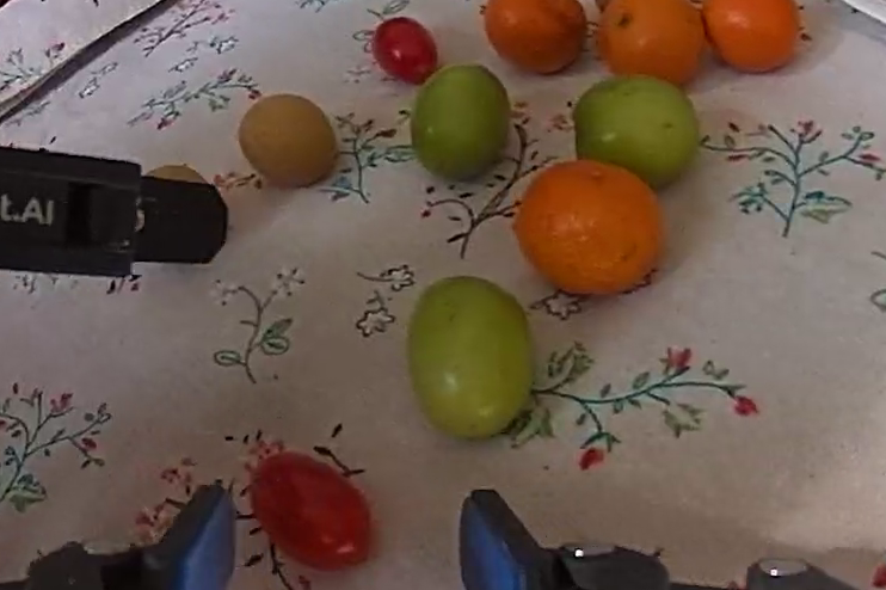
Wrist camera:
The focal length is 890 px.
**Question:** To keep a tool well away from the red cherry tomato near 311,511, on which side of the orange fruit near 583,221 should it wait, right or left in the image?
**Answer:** right

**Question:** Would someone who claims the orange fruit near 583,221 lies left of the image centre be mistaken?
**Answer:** yes

